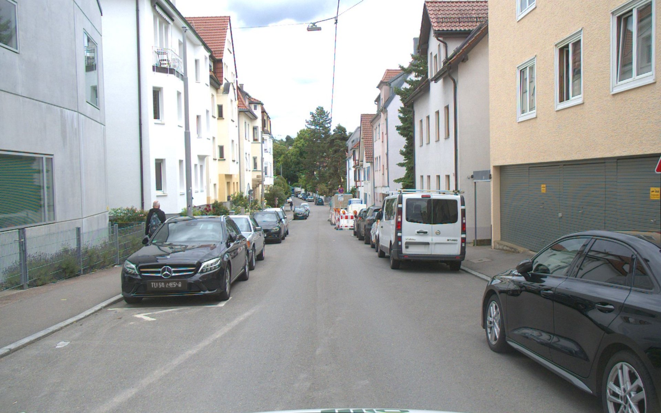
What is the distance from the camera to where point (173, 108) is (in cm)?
2608

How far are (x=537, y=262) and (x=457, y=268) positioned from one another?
9.38 metres

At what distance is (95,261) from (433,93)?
18.2 metres

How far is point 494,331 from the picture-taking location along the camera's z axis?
6482 millimetres

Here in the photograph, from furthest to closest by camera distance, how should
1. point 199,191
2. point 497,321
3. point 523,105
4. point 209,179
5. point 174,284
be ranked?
1. point 209,179
2. point 199,191
3. point 523,105
4. point 174,284
5. point 497,321

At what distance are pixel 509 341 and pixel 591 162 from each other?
7884 mm

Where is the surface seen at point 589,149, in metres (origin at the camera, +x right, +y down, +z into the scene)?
(5.49, -1.12, 12.05)

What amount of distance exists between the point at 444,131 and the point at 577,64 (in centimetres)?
1223

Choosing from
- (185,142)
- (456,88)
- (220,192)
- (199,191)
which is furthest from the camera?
(220,192)

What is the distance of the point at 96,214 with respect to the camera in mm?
17655

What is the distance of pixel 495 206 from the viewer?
18674mm

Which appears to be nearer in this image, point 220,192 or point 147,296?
point 147,296

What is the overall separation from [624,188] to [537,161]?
14.8ft

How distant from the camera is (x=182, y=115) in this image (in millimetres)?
27582

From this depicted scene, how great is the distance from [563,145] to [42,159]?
12.7 meters

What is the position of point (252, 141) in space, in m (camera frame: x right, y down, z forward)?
(-9.46, -6.61, 62.96)

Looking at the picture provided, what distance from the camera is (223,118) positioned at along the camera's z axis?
148 ft

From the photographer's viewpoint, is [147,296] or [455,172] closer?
[147,296]

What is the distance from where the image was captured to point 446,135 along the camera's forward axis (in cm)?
2485

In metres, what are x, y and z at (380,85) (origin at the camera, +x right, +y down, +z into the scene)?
(3.96, -10.08, 49.88)

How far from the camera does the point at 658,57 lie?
9468 mm

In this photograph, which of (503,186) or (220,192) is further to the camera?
(220,192)

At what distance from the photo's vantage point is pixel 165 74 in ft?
84.5
